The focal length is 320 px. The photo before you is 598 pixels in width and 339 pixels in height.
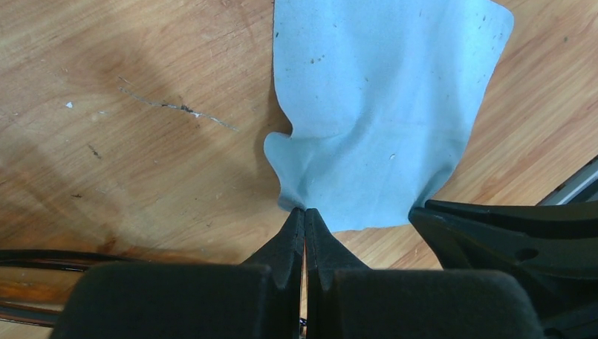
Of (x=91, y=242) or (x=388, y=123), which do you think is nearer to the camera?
(x=91, y=242)

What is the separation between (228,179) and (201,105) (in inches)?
1.35

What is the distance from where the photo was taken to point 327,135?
0.496ft

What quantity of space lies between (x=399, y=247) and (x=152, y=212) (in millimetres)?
161

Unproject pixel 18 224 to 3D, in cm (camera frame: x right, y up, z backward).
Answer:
(-9.8, -1.9, -11.3)

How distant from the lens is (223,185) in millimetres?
141

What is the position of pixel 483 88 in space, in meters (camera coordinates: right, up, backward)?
(0.108, 0.047, -0.184)

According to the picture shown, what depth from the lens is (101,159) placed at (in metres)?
0.116

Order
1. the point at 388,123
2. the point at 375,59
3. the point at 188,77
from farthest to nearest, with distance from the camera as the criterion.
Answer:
the point at 388,123
the point at 375,59
the point at 188,77

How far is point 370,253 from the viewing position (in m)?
0.208

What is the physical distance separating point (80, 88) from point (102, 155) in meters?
0.024

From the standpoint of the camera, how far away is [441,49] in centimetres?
15.9

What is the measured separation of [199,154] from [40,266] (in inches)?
2.83

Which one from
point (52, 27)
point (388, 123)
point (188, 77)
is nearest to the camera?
point (52, 27)

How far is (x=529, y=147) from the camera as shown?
0.238 m

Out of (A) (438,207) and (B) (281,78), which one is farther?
(A) (438,207)

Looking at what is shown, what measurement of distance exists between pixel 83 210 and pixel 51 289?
0.038 meters

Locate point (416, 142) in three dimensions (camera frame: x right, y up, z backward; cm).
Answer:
(6.6, 1.5, -17.9)

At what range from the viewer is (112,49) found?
103 millimetres

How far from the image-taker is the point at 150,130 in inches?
4.66

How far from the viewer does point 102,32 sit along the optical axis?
100 millimetres

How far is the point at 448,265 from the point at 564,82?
158 mm

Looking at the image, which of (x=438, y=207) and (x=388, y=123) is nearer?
(x=388, y=123)
